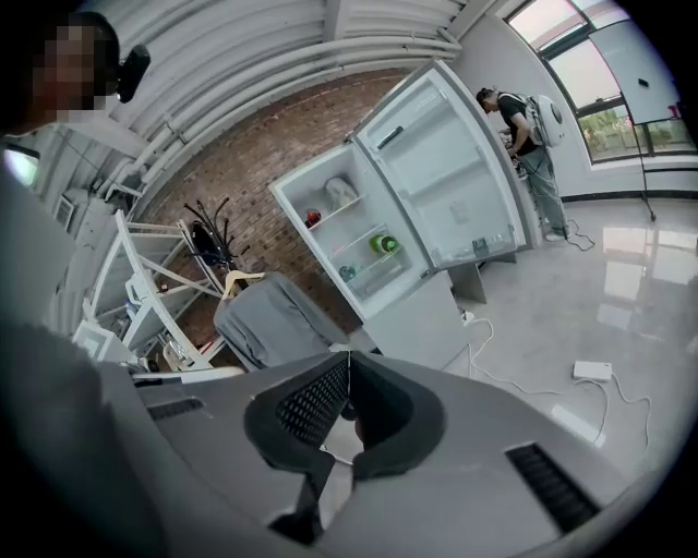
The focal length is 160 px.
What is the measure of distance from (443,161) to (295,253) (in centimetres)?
111.5

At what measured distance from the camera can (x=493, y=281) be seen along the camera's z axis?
4.390ft

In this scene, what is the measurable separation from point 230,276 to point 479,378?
61.10 inches

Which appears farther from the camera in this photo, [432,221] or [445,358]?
[445,358]

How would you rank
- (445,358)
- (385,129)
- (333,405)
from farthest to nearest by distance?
(445,358) → (385,129) → (333,405)

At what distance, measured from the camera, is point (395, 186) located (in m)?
0.669

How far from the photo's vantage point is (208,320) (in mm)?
1155

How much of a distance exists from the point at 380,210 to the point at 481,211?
548 millimetres

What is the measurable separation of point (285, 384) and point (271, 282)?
84.8 centimetres

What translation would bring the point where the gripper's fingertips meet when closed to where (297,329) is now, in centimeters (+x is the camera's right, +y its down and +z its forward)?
(-27.9, 23.5, 74.4)

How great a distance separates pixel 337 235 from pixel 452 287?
1.257 metres

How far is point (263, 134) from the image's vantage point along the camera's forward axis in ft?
3.448

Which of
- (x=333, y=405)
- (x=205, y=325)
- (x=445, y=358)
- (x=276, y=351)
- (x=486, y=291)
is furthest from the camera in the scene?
(x=486, y=291)

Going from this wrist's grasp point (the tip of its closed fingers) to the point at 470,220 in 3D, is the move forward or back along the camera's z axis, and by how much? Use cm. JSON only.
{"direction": "forward", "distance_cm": 45.3}

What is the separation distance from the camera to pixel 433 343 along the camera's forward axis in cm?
88.6

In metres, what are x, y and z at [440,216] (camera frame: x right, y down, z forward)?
(0.384, -0.258, 0.630)

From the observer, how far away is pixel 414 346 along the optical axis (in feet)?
2.802

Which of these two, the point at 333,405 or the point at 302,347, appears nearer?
the point at 333,405

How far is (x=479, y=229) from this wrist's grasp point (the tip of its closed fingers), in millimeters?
732

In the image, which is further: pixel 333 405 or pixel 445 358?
pixel 445 358

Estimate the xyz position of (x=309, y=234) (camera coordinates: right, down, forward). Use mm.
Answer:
(-187, -192, 733)

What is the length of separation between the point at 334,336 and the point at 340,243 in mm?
649

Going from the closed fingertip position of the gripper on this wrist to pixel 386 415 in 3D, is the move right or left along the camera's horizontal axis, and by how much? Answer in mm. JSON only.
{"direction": "right", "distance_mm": 25}

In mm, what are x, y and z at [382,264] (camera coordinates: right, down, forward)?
(191, -73, 963)

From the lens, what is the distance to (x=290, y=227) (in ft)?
4.011

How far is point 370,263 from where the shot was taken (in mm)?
1253

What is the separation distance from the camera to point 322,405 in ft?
0.245
